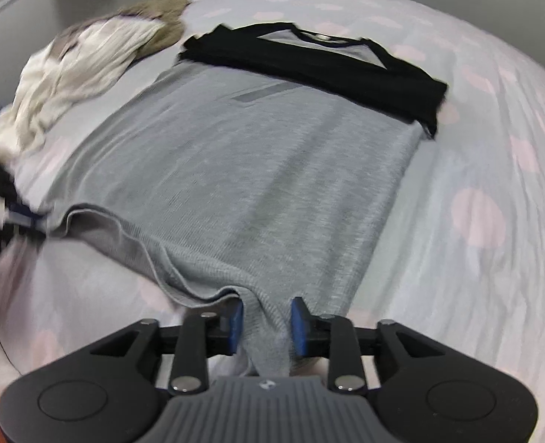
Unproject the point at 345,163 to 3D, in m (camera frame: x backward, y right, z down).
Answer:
(-0.236, 0.064, -0.051)

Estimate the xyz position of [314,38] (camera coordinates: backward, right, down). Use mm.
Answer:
(-369, 66, -288)

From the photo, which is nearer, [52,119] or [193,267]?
[193,267]

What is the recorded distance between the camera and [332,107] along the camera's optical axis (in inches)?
10.98

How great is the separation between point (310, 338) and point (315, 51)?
0.377 m

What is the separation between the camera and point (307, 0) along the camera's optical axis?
0.533 m

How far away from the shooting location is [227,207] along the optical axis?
0.712 ft

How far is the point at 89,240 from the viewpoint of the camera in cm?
21.5

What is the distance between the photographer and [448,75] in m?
0.332

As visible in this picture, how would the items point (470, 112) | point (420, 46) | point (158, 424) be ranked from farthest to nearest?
1. point (420, 46)
2. point (470, 112)
3. point (158, 424)

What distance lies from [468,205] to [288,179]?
0.167m

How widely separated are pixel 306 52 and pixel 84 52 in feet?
1.282

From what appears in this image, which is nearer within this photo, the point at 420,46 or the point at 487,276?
the point at 487,276

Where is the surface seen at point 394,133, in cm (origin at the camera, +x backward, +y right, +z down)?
(-25.7, 12.4, -9.2)

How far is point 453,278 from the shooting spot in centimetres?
17.6

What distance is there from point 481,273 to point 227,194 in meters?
0.219

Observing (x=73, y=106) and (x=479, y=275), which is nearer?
(x=479, y=275)

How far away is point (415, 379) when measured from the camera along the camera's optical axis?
0.167ft

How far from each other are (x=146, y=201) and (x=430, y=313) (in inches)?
9.57

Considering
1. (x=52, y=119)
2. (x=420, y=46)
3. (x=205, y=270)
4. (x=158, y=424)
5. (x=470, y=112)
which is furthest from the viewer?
(x=420, y=46)

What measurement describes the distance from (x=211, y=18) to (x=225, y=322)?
63.4 centimetres

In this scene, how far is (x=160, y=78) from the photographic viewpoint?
33.8 centimetres

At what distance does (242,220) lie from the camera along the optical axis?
0.210m
